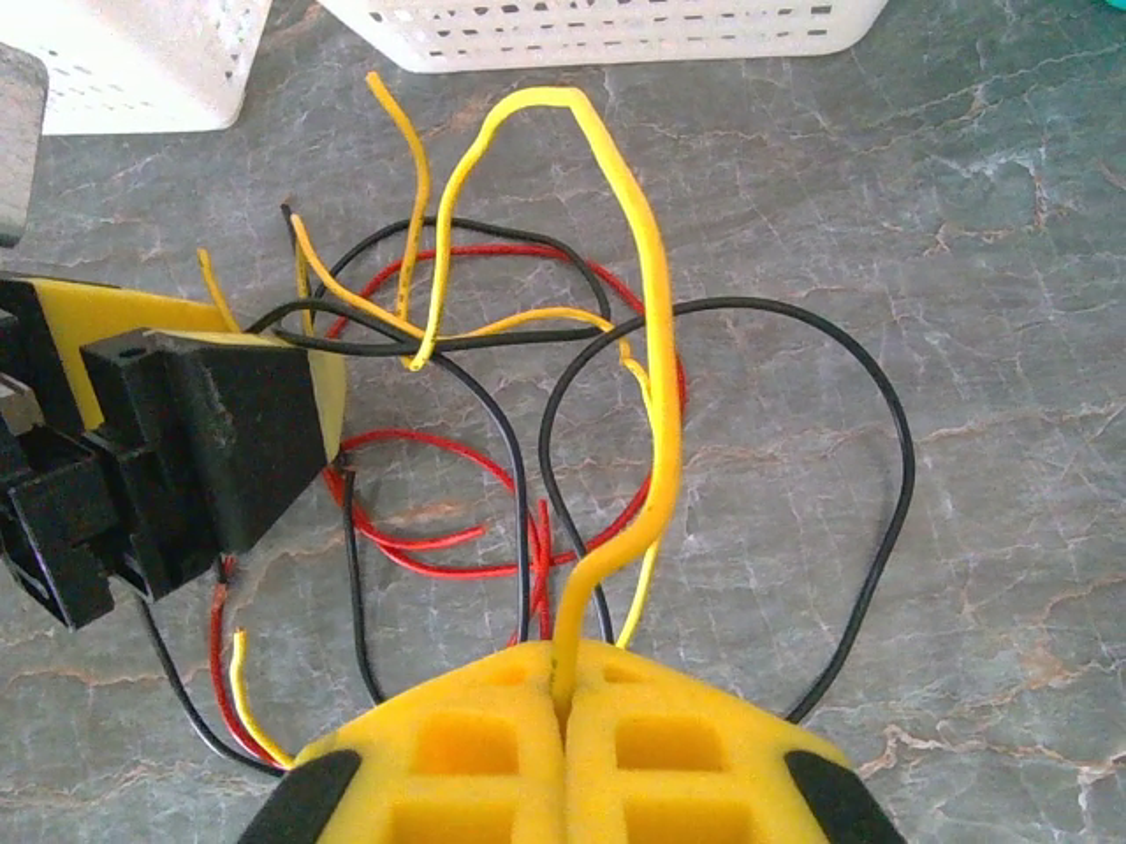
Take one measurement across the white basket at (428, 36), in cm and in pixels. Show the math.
Actual size: about 18.7 cm
Edge pixels: (361, 36), (861, 36)
Size in the image = 861 - 361 = 500 px
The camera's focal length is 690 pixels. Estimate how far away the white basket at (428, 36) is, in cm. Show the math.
Depth = focal length * actual size / size in the image = 690 * 18.7 / 500 = 25.8 cm
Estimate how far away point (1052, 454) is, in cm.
20.6
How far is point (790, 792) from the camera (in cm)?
5.7
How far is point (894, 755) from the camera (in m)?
0.20
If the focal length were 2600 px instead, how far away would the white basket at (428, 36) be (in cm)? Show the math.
Depth = focal length * actual size / size in the image = 2600 * 18.7 / 500 = 97.2 cm
